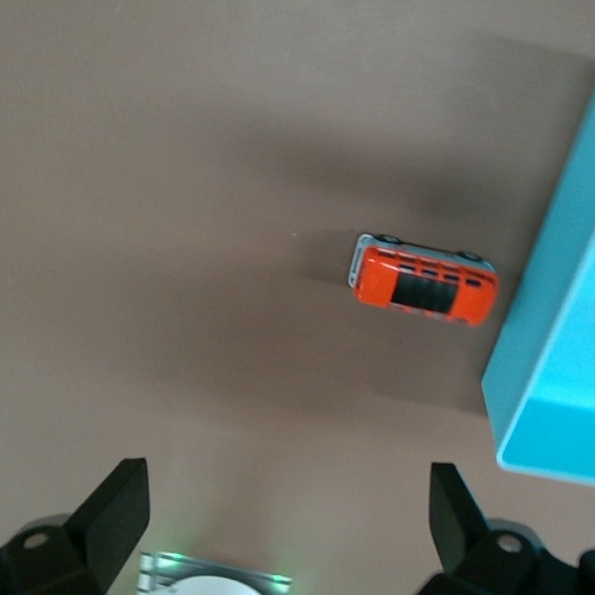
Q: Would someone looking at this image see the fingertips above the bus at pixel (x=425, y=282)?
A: no
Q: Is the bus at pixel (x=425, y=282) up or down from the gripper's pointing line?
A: up
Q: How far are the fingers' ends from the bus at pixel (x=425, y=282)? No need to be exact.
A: 24 centimetres
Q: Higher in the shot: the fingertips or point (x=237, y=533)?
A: the fingertips
